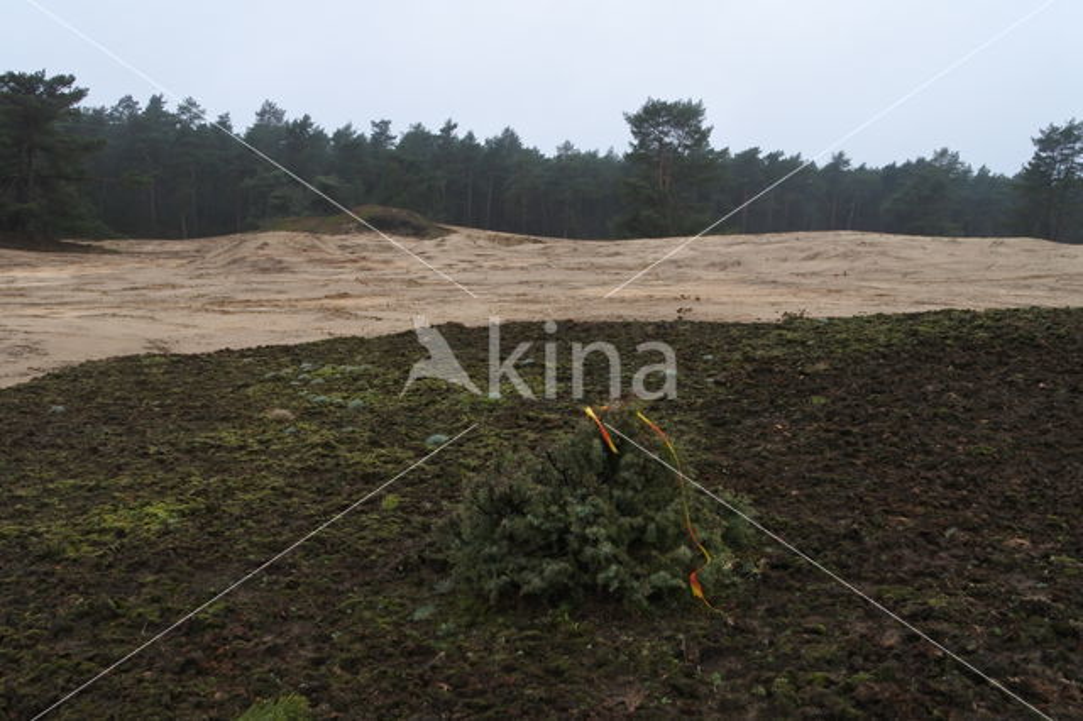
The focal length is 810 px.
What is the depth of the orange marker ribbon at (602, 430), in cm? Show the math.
Endpoints: (586, 406), (615, 454)
Actual span ≈ 21.4 cm
Span in the image = √((615 - 586)² + (454 - 406)²) = 56 px
Depth = focal length × actual span / span in the image = 810 × 21.4 / 56 = 309.5 cm
